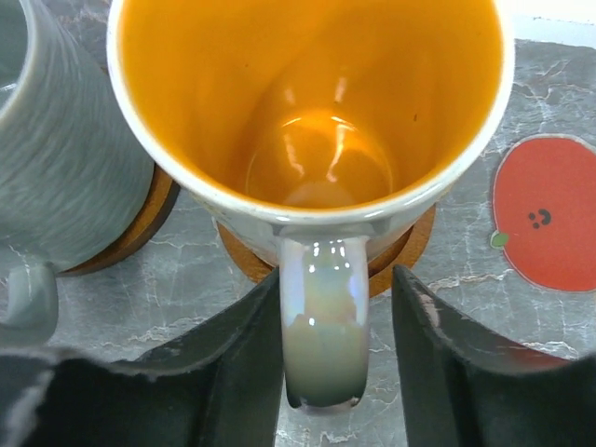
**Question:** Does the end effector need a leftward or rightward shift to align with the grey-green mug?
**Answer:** left

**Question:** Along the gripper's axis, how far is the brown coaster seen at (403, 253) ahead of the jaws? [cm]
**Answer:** 3.3

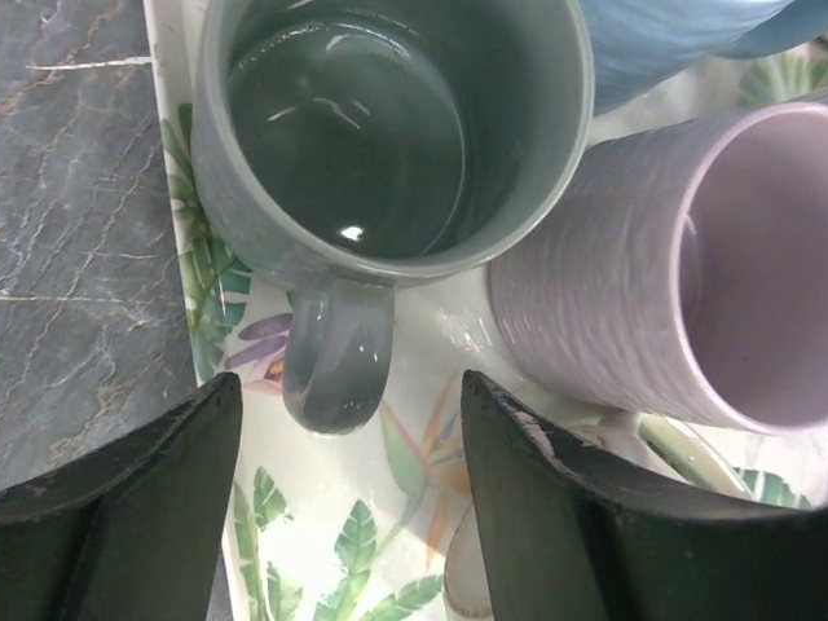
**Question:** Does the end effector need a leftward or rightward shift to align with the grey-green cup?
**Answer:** right

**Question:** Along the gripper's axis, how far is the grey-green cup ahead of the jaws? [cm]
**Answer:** 7.5

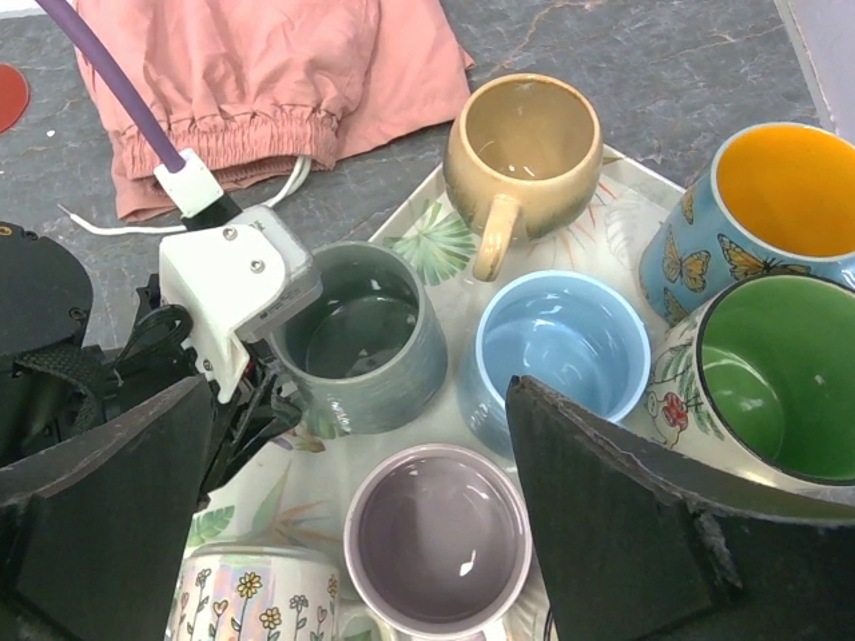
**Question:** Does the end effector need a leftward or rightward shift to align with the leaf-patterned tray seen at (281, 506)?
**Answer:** left

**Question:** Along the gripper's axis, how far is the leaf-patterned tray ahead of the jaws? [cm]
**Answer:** 6.2

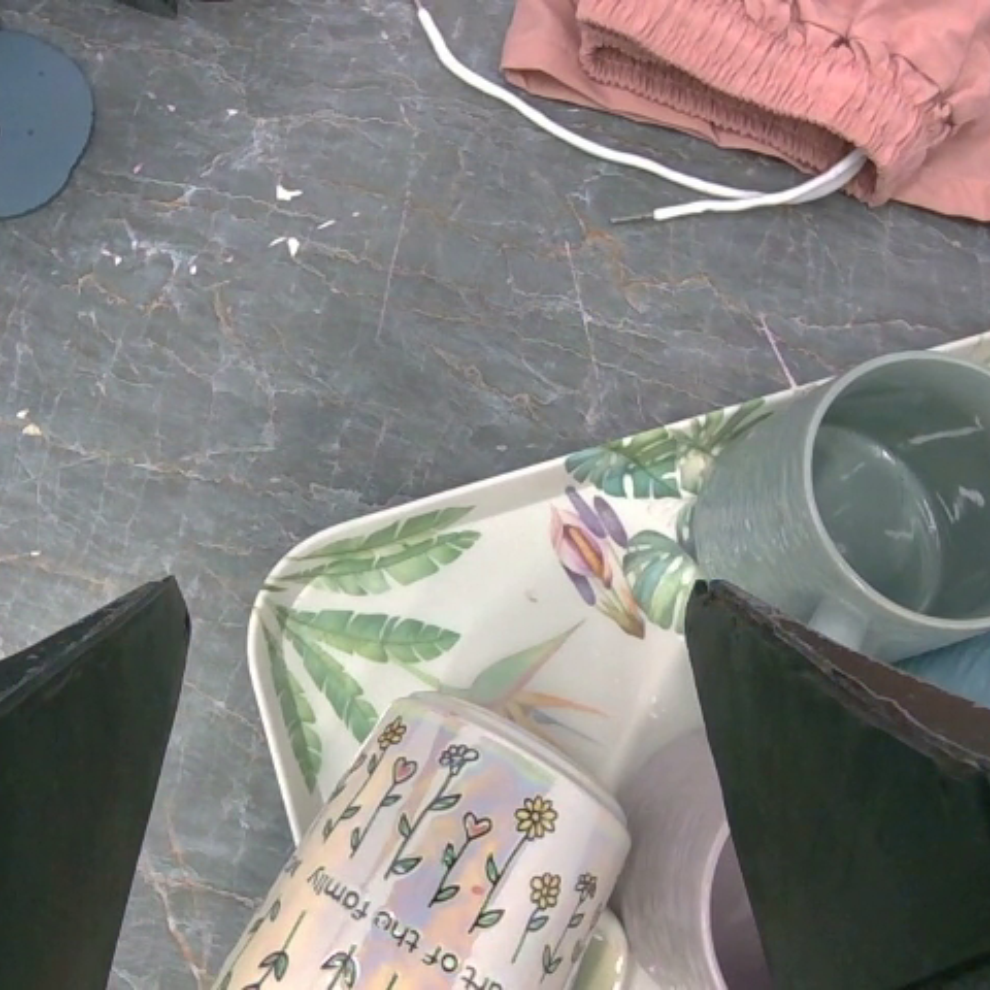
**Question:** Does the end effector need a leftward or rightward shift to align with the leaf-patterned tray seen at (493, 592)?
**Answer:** right

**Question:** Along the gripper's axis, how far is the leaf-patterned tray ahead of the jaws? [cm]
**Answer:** 10.6

